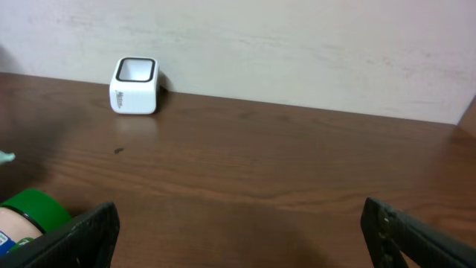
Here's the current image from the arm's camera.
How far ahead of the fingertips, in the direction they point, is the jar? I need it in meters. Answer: In the gripper's forward direction, the gap from the tips to the jar measures 0.08 m.
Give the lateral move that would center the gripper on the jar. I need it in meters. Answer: Taken left-right from the claw, the jar is located 0.17 m to the left.
